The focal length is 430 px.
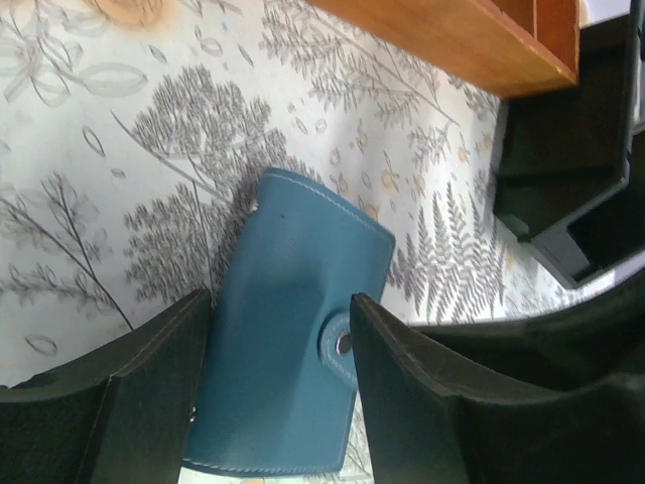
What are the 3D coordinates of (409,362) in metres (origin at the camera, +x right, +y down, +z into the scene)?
(0.017, 0.024, 0.088)

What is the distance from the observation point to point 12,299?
10.6 centimetres

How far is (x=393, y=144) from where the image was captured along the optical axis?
233 millimetres

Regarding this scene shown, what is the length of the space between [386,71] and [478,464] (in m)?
0.206

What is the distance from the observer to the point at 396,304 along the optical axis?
237 mm

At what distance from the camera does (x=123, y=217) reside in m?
0.128

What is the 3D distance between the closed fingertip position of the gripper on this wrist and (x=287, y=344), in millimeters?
17

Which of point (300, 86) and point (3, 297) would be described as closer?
point (3, 297)

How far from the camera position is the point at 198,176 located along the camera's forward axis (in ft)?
0.482

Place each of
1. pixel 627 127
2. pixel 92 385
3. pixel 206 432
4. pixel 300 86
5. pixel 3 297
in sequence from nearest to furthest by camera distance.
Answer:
pixel 92 385, pixel 3 297, pixel 206 432, pixel 300 86, pixel 627 127

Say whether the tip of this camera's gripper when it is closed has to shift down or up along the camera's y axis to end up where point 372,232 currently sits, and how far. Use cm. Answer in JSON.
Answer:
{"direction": "up", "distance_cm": 2.4}

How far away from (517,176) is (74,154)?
286 mm

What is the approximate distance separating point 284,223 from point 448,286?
0.528ft

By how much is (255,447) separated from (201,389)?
2.8 centimetres

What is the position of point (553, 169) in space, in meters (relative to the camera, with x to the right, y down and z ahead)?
(0.151, -0.047, 0.297)

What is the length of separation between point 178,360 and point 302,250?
0.063 m

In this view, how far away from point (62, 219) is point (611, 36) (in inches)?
13.89

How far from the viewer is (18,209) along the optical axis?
0.351ft

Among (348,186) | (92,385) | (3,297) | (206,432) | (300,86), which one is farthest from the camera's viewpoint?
(348,186)

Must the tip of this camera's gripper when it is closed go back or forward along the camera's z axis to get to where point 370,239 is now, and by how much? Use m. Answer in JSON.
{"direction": "forward", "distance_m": 0.033}

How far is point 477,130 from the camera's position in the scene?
0.306m

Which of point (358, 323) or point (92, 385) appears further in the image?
point (358, 323)

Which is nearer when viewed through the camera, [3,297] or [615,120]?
[3,297]

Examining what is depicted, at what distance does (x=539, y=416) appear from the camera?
0.045 m

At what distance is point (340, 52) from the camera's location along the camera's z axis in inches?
7.90

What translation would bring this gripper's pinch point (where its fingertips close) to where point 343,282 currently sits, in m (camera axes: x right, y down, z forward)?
(0.023, -0.004, 0.022)

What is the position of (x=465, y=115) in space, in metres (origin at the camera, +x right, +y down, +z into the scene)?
(0.092, -0.083, 0.293)
